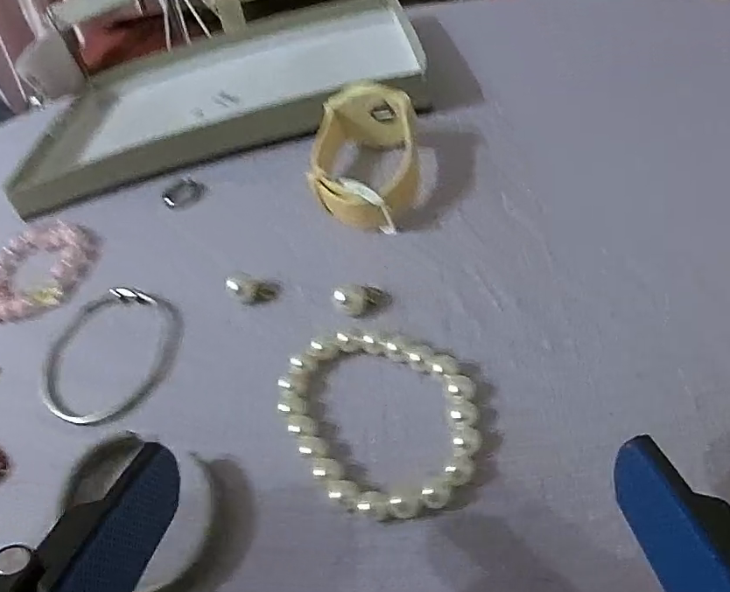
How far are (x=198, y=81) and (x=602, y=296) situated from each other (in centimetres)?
37.9

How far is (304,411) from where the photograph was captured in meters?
0.181

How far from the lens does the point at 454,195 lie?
248 millimetres

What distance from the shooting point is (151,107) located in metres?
0.407

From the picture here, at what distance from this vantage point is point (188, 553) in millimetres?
153

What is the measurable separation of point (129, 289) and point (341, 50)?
26.4 cm

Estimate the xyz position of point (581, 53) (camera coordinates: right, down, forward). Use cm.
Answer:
(15.3, -17.4, 33.6)

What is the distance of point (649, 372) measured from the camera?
0.165m

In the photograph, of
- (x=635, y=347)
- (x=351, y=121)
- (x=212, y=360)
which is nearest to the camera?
(x=635, y=347)

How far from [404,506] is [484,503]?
0.024 metres

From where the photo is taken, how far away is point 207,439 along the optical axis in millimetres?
183

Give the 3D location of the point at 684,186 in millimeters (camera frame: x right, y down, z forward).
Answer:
(153, -53, 224)

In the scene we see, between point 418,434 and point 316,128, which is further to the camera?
point 316,128

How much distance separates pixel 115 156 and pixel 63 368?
14.5cm

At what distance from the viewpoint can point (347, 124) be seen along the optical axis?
0.276 meters

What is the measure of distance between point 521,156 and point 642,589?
8.21 inches

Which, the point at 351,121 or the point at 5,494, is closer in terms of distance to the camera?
the point at 5,494

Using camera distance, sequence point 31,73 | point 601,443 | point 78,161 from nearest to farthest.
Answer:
point 601,443 → point 78,161 → point 31,73

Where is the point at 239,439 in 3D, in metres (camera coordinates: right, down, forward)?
(-0.044, 0.050, 0.181)

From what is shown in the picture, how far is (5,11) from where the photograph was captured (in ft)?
3.006

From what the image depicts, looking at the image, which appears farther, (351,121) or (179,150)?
(179,150)

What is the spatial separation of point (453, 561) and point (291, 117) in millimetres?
249

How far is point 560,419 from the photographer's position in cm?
16.1
